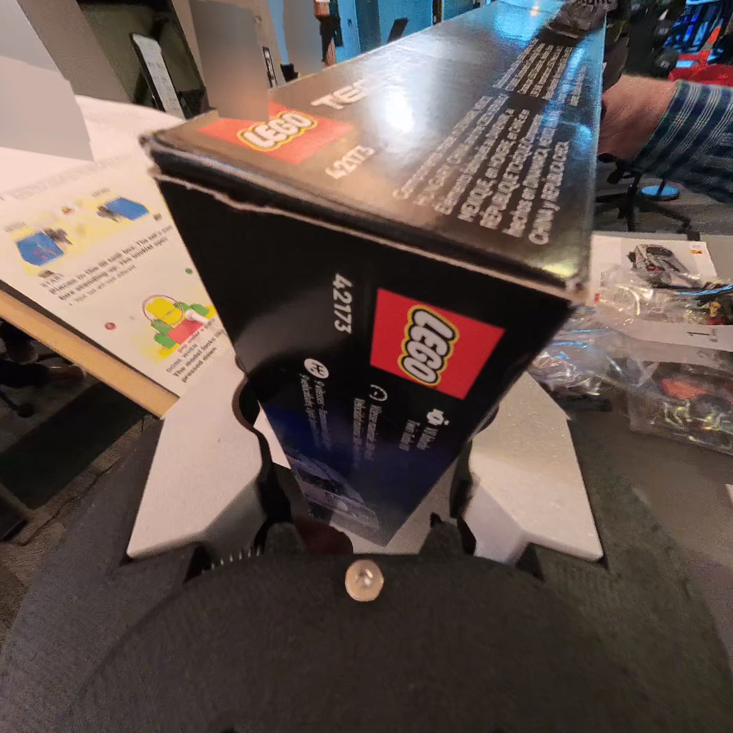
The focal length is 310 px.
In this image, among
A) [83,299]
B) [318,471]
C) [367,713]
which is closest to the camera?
[367,713]

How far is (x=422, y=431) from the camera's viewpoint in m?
0.077

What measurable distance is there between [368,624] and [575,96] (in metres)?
0.126

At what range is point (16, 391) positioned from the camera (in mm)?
1717

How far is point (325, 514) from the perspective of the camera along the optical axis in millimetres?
194

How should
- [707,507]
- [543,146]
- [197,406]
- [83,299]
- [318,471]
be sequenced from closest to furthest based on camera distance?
[543,146] < [197,406] < [318,471] < [83,299] < [707,507]

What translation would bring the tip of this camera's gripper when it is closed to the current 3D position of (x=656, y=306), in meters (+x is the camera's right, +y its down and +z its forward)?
(0.398, -0.067, 0.271)

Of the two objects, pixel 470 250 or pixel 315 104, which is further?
pixel 315 104

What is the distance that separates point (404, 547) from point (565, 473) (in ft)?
1.012

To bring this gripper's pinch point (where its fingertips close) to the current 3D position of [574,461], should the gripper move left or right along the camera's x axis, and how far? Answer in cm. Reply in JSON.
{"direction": "right", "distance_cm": 5.0}

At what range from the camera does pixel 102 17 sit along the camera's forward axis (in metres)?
4.392

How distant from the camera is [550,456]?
7.5 centimetres

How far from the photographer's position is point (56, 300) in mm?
230

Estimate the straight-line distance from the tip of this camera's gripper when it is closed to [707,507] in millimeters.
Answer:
416

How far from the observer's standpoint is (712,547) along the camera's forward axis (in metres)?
0.292

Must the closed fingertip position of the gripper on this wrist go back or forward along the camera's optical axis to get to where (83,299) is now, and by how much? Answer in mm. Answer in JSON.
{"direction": "forward", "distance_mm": 88}

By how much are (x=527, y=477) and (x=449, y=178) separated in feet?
0.207

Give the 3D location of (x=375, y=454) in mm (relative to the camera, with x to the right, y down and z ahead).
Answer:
(3, 28, 97)

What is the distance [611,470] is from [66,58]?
5.499 meters

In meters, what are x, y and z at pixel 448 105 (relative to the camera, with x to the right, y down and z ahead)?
(0.018, -0.058, 0.068)

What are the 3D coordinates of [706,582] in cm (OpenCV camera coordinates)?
(30.5, 19.4, 27.6)

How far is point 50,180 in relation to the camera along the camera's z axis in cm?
26.6

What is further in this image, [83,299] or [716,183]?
[716,183]

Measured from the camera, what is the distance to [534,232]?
1.69 inches

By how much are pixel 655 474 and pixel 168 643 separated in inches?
18.43

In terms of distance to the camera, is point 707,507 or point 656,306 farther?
point 656,306

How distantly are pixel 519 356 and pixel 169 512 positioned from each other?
0.239ft
